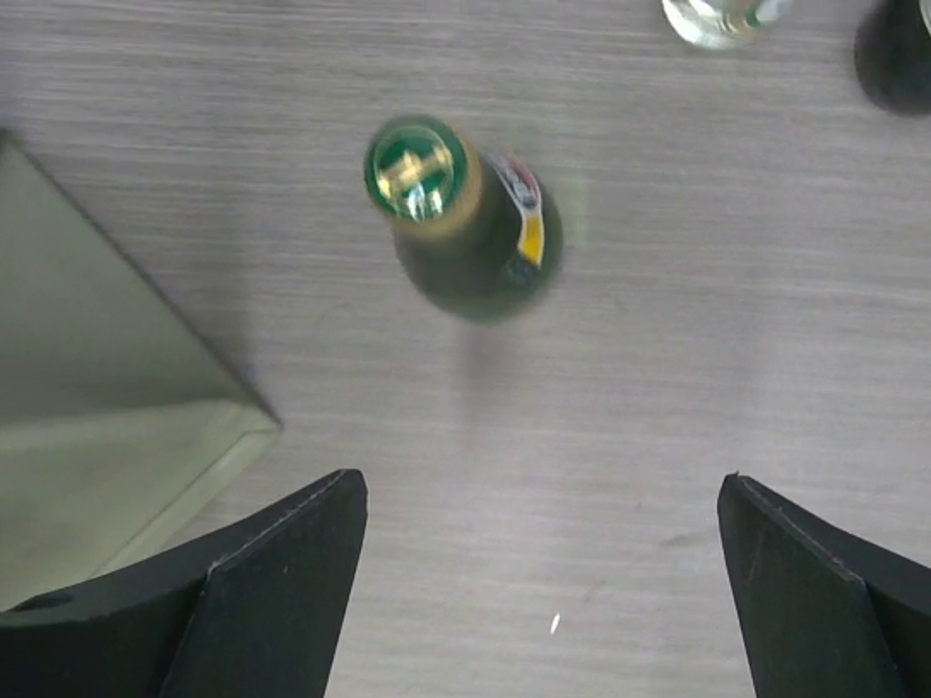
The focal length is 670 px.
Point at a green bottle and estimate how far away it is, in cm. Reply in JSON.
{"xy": [476, 230], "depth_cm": 19.0}
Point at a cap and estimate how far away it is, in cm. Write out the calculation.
Position in the image: (423, 171)
Edge pixels: (379, 131), (468, 221)
Apparent size = sqrt((468 - 379)^2 + (221 - 131)^2) = 127 px
Physical size ≈ 3.0 cm
Distance = focal length * physical size / apparent size = 670 * 3.0 / 127 = 15.8 cm
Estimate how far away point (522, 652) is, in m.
0.367
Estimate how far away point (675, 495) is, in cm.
35.6
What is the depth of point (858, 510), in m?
0.356
